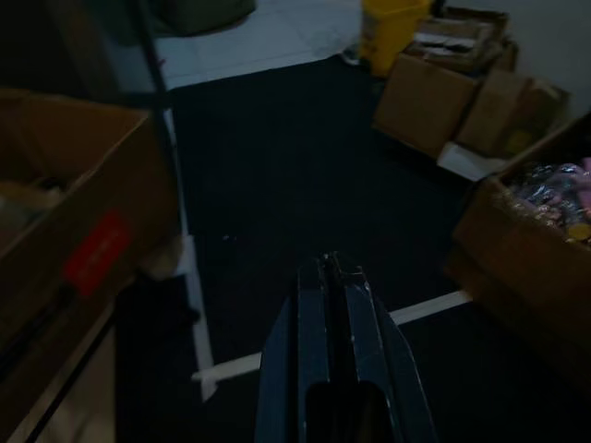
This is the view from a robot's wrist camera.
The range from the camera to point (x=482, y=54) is 107.6 cm.
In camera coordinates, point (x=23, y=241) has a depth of 37.3 cm.
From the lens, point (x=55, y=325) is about 43.5 cm away.
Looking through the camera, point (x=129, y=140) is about 49.1 cm away.
